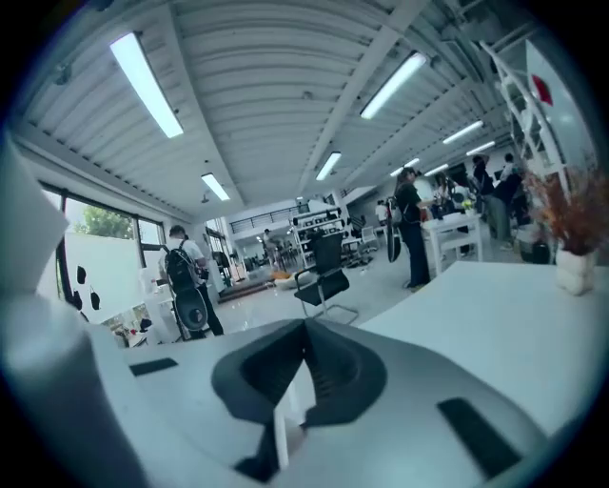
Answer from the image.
**Question:** Which is nearer in depth, the spot at pixel (349, 295) or the spot at pixel (270, 159)?
**Answer:** The spot at pixel (349, 295).

**Question:** Looking at this photo, is the spot at pixel (416, 236) or the spot at pixel (394, 310) farther from where the picture was taken?
**Answer:** The spot at pixel (416, 236).

**Question:** Judge whether the spot at pixel (332, 117) lies more than 4 metres away from the camera. Answer yes or no.
**Answer:** No.

